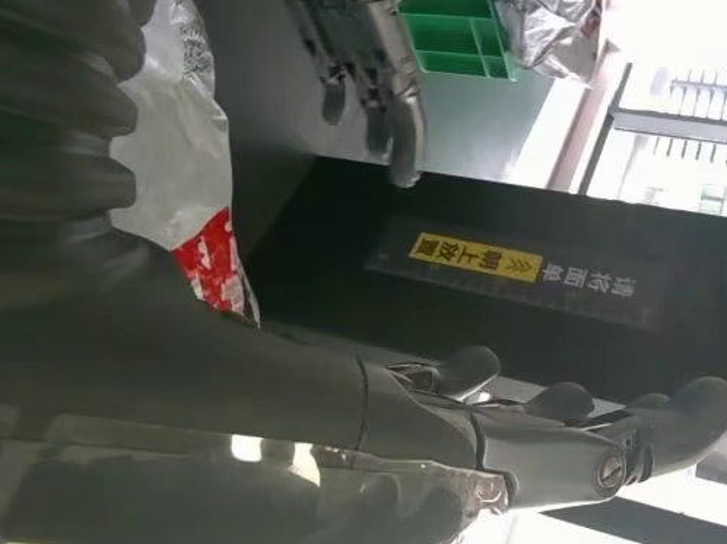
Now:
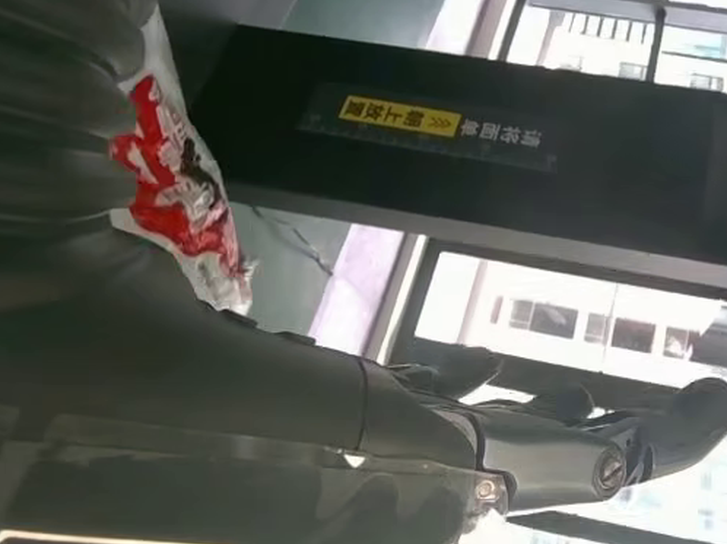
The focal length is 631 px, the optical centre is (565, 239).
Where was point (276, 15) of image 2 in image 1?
[359, 145]
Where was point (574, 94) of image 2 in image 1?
[669, 236]
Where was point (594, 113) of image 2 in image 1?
[696, 258]
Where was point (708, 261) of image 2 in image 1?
out of view
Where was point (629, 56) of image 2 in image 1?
[714, 177]
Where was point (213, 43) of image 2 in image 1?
[290, 175]
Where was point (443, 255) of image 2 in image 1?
hidden
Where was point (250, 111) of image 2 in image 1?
[317, 247]
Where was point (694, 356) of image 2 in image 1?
out of view
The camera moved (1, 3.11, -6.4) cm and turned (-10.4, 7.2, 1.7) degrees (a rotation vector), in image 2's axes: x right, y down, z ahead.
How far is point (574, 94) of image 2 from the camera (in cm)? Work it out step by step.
In image 1: (669, 236)
Lens distortion: small
With the camera's turn undone = (669, 236) rotated by (10.4, -7.2, -1.7) degrees = (588, 119)
Shift in y = 119 - 94 = 25 px
Pixels from centre = 119 - 239 = -120 px
Depth = (focal length × move down - pixels from centre × move ahead) / shift = (631 × 3.11 - (-120) × (-6.4)) / 25 = (1962.41 - 768) / 25 = 1194.41 / 25 = 47.8 cm
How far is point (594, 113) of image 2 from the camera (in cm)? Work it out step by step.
In image 1: (696, 258)
Lens distortion: small
With the camera's turn undone = (696, 258) rotated by (10.4, -7.2, -1.7) degrees = (615, 141)
Shift in y = 141 - 113 = 28 px
Pixels from centre = 141 - 239 = -98 px
Depth = (focal length × move down - pixels from centre × move ahead) / shift = (631 × 3.11 - (-98) × (-6.4)) / 28 = (1962.41 - 627.2) / 28 = 1335.21 / 28 = 47.7 cm
